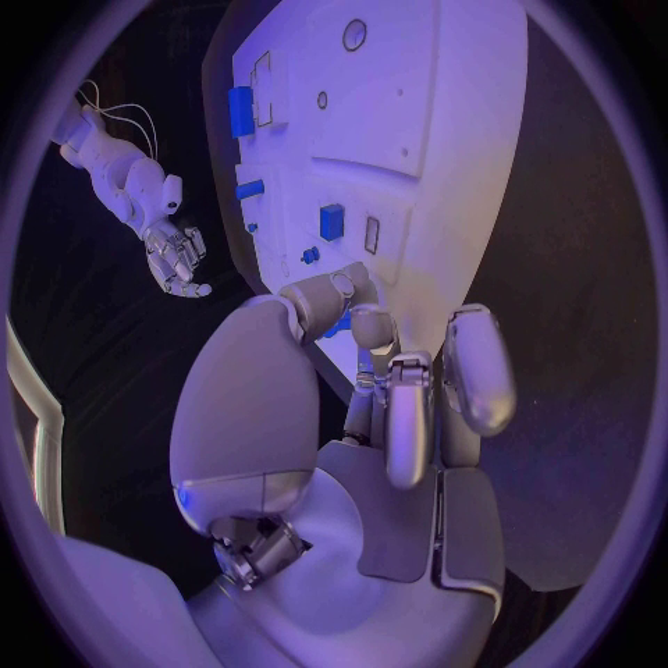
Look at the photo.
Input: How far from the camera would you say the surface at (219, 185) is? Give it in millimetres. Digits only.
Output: 434
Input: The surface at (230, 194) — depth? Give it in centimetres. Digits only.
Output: 38.0
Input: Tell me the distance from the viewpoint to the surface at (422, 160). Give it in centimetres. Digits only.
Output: 9.0
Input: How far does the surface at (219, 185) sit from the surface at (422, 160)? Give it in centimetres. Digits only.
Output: 59.9
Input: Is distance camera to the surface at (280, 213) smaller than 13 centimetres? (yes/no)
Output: No
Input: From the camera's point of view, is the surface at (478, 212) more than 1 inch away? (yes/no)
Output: Yes
